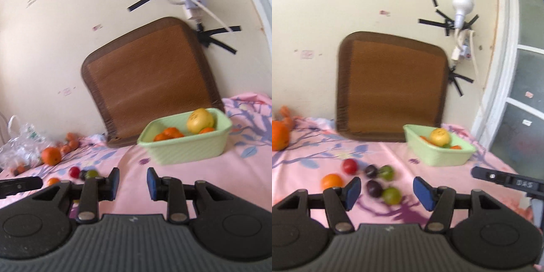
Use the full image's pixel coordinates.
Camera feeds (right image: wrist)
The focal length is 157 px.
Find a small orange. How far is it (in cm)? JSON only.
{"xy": [332, 181], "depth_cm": 20.2}
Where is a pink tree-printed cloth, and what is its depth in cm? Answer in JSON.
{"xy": [317, 216], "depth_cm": 16.8}
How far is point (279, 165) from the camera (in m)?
0.23
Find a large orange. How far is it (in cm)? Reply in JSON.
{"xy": [274, 135], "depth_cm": 24.5}
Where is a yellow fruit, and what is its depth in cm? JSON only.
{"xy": [439, 136], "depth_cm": 44.4}
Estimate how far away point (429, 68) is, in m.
0.47
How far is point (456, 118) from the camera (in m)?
0.65
